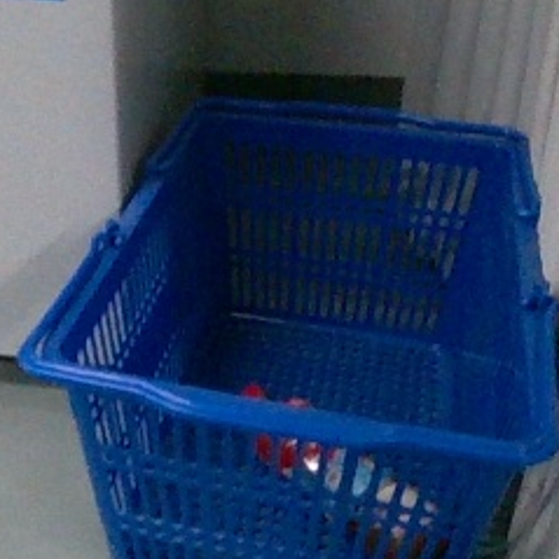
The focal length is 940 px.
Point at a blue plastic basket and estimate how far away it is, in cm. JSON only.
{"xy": [323, 363], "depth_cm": 95.9}
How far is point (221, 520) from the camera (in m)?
0.689
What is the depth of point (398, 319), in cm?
99.0
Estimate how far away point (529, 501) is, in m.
0.684
